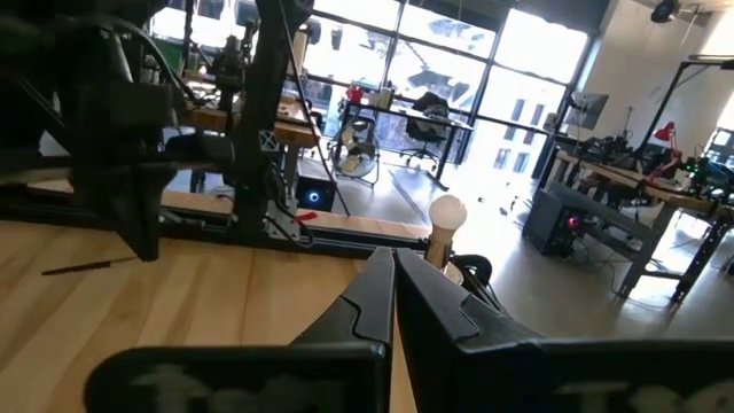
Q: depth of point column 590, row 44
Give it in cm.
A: 453.6 cm
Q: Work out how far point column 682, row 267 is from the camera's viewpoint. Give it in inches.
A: 120.9 in
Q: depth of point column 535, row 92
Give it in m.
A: 4.691 m
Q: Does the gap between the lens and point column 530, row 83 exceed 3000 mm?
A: Yes
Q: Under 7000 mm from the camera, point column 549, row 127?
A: Yes
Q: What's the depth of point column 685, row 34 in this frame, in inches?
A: 169.2 in
